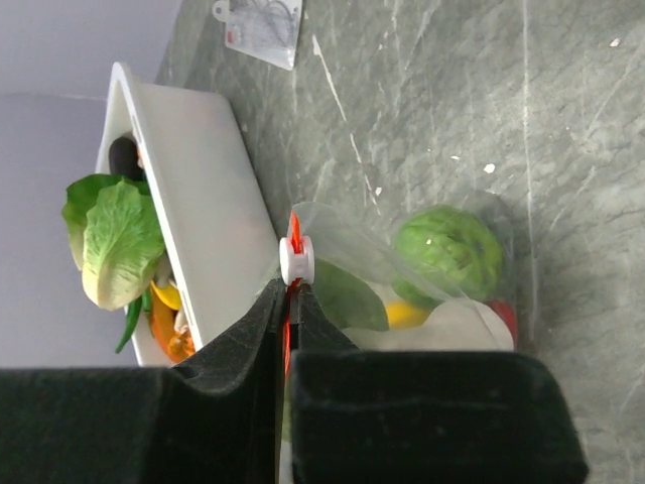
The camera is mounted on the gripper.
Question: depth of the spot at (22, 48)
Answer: 26.8 inches.

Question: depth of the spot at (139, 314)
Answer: 26.2 inches.

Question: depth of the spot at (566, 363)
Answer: 11.2 inches.

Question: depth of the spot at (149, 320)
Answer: 25.9 inches.

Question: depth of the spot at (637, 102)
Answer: 9.2 inches.

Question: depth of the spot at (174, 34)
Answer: 28.6 inches.

